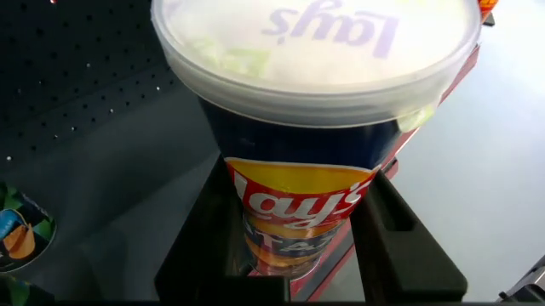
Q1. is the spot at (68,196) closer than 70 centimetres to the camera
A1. Yes

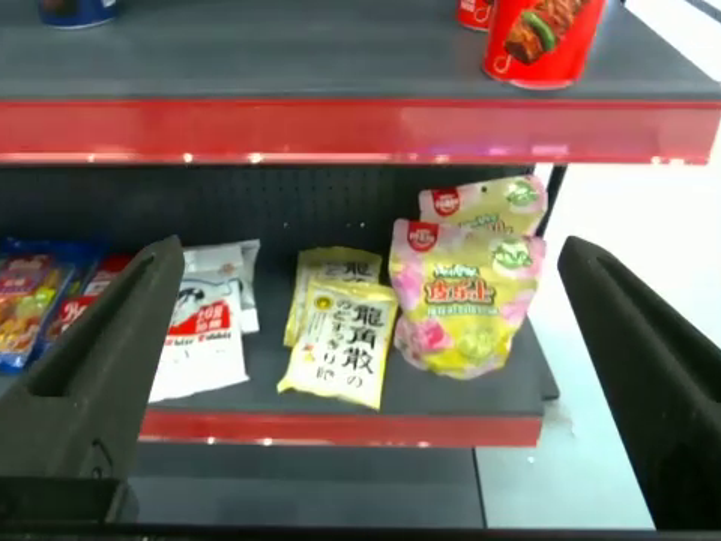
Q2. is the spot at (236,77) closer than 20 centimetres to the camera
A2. No

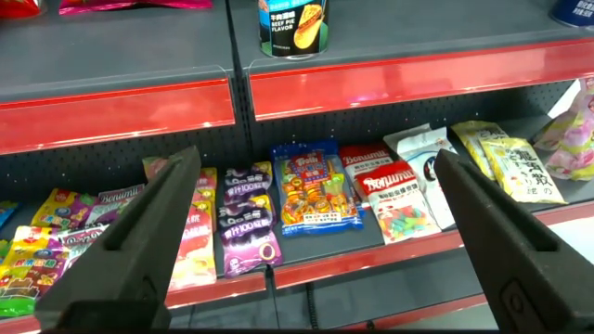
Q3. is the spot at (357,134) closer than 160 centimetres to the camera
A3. Yes

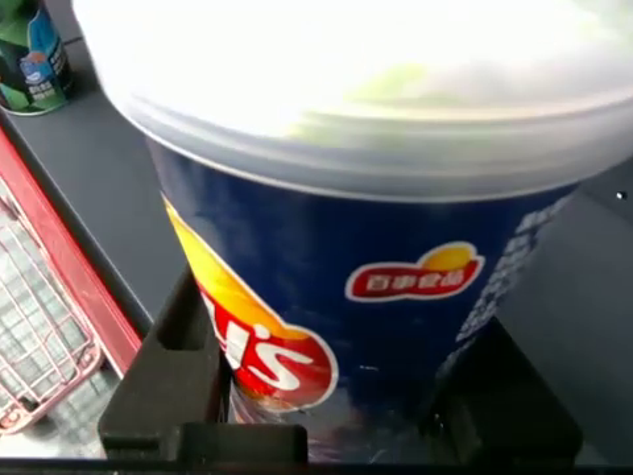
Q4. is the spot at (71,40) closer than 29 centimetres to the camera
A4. No

